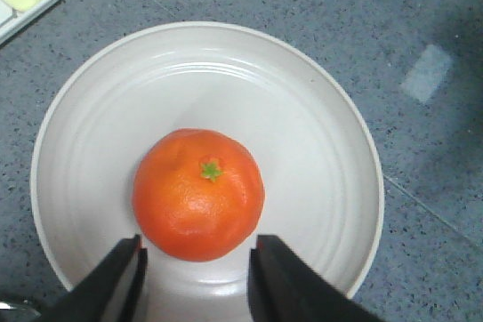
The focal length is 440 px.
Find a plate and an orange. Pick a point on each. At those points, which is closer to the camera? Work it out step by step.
Plate: at (232, 80), depth: about 28.8 cm
Orange: at (197, 200), depth: about 20.5 cm
Depths: 20.5 < 28.8
Answer: orange
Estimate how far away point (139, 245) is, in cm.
11.4
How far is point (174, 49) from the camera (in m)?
0.275
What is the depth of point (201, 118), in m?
0.283
